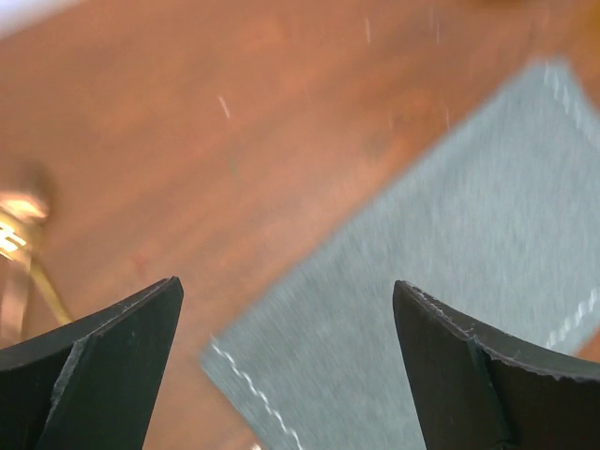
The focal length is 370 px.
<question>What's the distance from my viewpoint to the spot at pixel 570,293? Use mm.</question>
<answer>372</answer>
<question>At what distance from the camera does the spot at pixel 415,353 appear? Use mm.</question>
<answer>119</answer>
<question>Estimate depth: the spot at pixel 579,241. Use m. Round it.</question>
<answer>0.39</answer>
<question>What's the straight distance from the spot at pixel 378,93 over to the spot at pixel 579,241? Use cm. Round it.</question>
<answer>27</answer>
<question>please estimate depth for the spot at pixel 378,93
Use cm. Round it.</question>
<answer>40</answer>
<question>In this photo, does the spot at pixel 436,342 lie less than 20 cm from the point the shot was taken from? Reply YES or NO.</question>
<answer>YES</answer>
